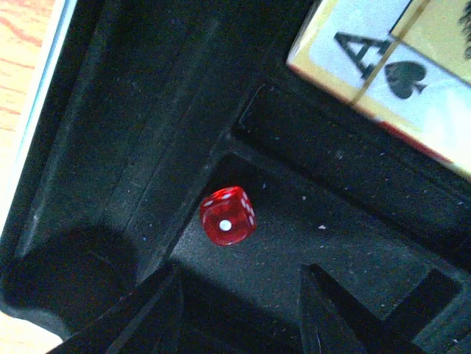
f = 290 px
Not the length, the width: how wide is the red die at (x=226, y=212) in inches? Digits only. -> 0.8
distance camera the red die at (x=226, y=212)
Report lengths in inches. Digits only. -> 4.0
